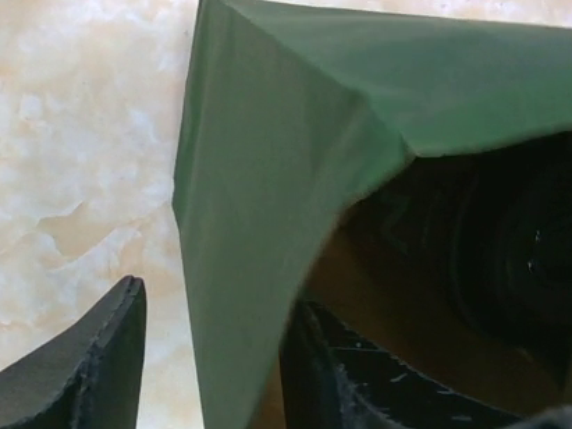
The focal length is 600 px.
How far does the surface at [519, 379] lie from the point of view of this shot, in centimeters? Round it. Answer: 23 cm
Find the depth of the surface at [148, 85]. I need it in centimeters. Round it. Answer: 37 cm
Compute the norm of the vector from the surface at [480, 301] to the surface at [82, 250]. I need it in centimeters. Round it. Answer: 21 cm
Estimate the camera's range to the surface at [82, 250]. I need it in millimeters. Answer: 334 mm
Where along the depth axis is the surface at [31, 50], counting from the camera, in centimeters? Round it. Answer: 35 cm
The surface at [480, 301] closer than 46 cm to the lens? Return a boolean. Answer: true
